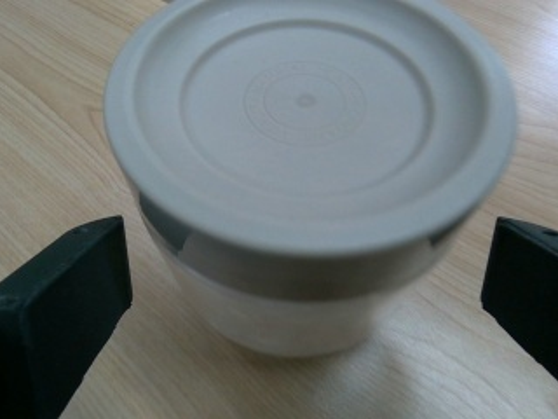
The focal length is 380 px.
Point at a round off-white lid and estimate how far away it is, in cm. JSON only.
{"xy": [311, 116], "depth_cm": 7.7}
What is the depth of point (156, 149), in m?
0.07
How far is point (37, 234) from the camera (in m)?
0.15
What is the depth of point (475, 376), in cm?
12.5
